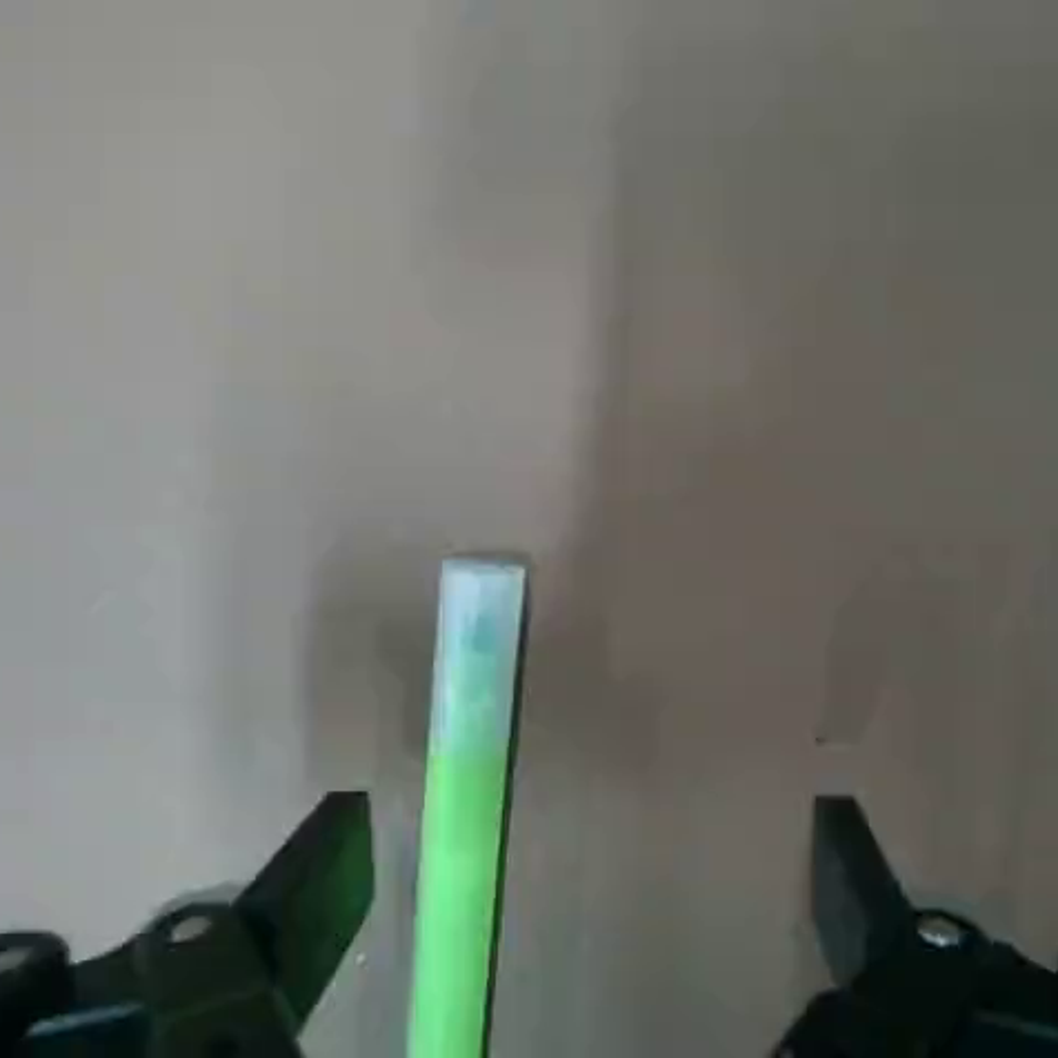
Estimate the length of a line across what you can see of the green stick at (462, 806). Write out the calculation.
Actual size ≈ 1.6 cm
Endpoints: (424, 804), (510, 810)
Size in the image = √((510 − 424)² + (810 − 804)²) = 86 px
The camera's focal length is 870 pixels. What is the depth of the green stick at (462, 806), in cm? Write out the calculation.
Distance from the camera = focal length × actual size / size in the image = 870 × 1.6 / 86 = 16.2 cm
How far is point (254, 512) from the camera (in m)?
0.16
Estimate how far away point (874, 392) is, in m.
0.16
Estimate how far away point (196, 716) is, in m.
0.17
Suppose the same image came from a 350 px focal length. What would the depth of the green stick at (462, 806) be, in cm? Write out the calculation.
Distance from the camera = focal length × actual size / size in the image = 350 × 1.6 / 86 = 6.5 cm
